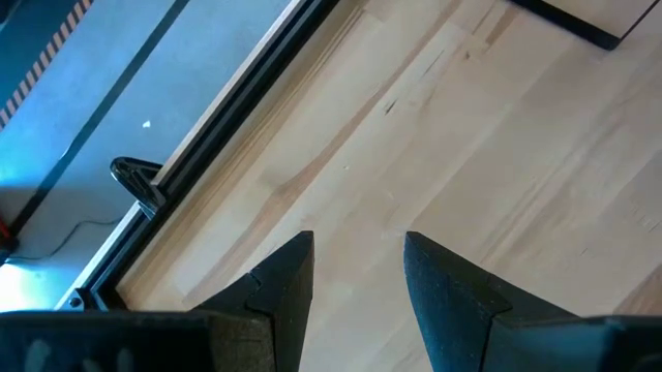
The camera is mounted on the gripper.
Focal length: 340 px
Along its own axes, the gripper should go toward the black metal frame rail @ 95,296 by 25 centimeters left and 16 centimeters down.
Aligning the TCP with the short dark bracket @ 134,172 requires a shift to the left.
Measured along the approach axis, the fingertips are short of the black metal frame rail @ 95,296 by 18 centimeters.
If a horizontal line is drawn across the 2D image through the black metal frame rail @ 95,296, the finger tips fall above it.
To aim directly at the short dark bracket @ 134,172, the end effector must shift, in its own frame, down.
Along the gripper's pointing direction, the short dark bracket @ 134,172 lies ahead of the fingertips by 22 centimeters.
